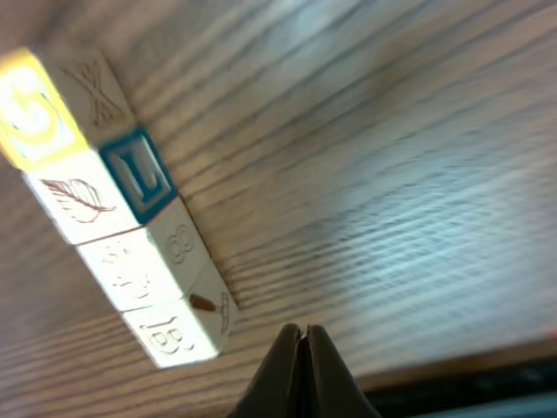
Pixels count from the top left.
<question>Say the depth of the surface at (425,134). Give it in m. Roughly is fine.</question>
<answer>around 0.13 m</answer>
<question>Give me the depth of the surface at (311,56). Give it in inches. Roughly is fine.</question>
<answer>around 5 in</answer>
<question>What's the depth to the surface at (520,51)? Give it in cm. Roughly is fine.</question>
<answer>around 11 cm</answer>
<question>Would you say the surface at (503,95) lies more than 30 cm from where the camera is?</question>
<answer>no</answer>
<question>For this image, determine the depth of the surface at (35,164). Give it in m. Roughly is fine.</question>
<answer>around 0.13 m</answer>
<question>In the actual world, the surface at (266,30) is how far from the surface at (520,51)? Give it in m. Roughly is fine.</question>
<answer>around 0.08 m</answer>
